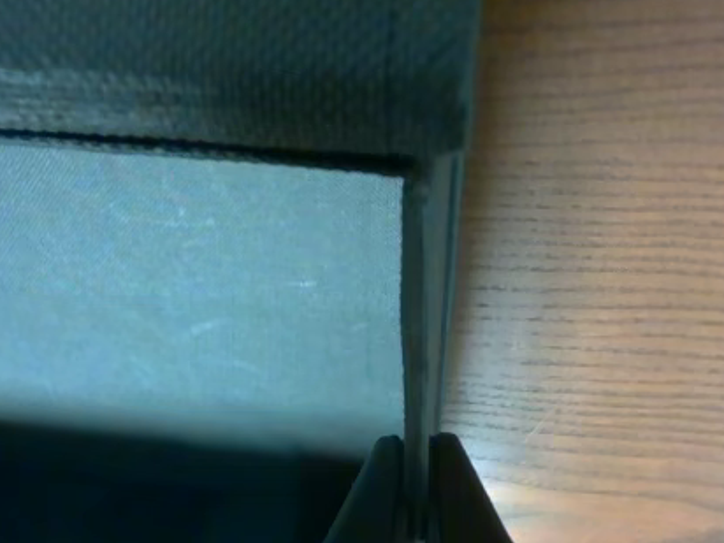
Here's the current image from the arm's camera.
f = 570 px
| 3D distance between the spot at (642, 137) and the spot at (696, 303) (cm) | 5.1 |
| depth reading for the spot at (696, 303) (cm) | 14.9 |
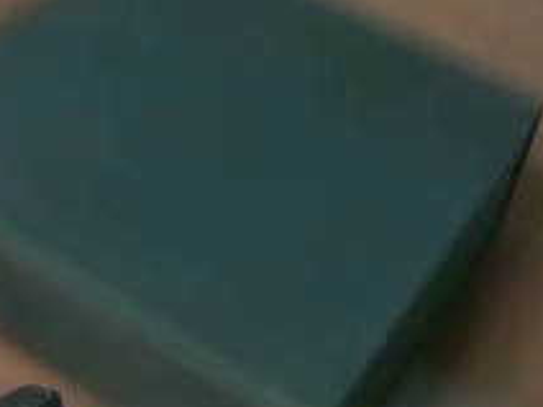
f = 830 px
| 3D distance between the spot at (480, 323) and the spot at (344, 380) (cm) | 13.4 |
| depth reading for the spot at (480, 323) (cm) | 36.6 |
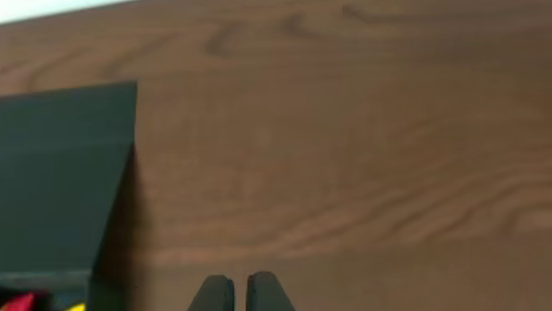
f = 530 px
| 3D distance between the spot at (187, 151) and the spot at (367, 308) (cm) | 24.6 |
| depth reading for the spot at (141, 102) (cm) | 61.8 |
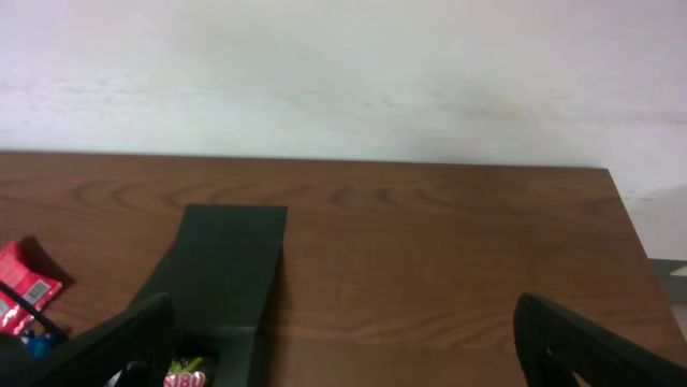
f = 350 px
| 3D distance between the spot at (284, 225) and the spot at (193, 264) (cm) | 17.0 |
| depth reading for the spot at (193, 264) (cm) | 58.7 |
